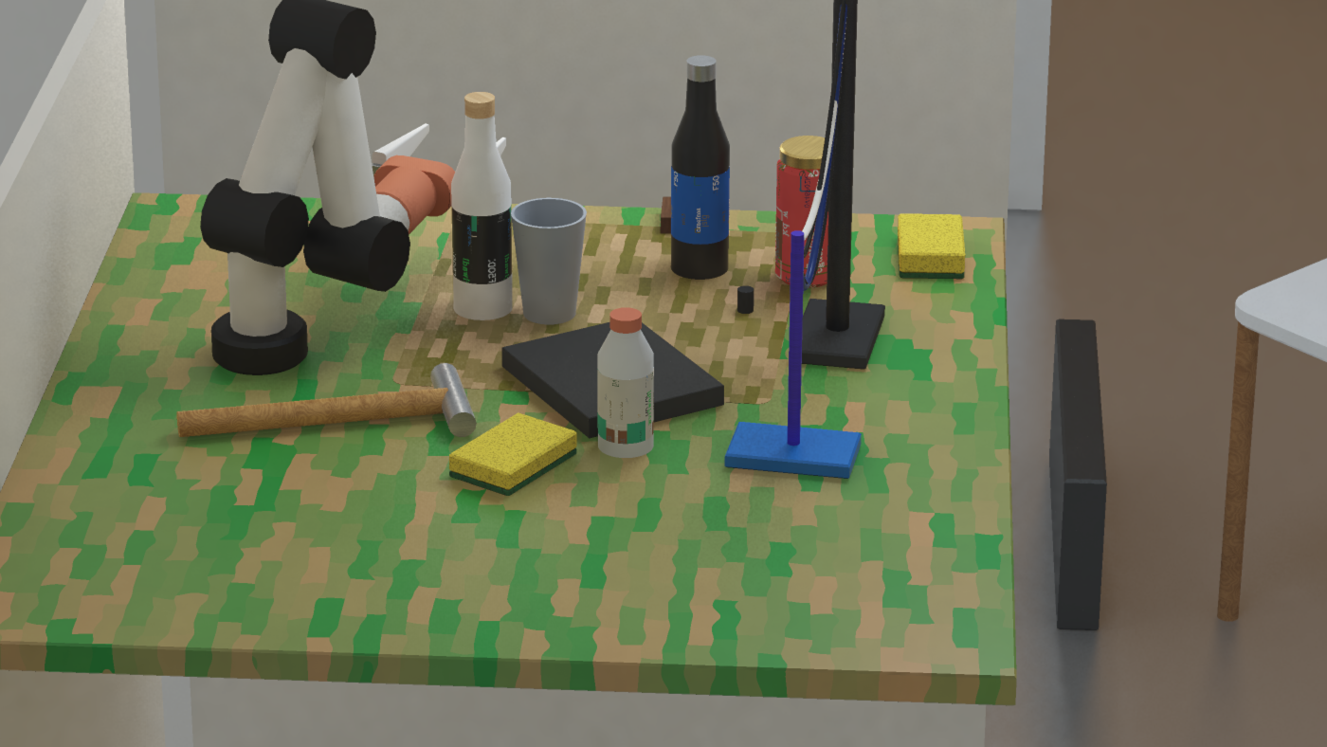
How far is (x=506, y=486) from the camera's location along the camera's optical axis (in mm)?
3896

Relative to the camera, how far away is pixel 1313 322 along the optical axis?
17.375ft

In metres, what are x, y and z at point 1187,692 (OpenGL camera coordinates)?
(0.672, -0.409, -5.373)

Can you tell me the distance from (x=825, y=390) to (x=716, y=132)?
0.332 metres

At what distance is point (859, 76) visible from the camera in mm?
4682

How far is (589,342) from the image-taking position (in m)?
4.148

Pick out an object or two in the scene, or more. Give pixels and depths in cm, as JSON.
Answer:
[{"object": "box", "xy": [576, 375], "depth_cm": 408.0}, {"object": "sponge", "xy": [513, 454], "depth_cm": 392.4}]

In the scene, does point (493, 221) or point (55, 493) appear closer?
point (55, 493)

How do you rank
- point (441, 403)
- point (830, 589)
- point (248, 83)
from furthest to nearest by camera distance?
point (248, 83)
point (441, 403)
point (830, 589)

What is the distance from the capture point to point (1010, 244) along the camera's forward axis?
6.636 meters

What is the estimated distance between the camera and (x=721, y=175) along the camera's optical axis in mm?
4296

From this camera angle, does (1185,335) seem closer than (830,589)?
No

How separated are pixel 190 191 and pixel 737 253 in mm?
741

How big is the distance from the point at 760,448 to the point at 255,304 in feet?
1.755

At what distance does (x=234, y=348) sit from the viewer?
162.13 inches

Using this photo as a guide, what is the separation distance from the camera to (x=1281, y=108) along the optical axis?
715.0 centimetres

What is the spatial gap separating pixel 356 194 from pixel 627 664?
27.88 inches

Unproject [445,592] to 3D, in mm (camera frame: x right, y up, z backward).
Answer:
(-194, -196, -3733)
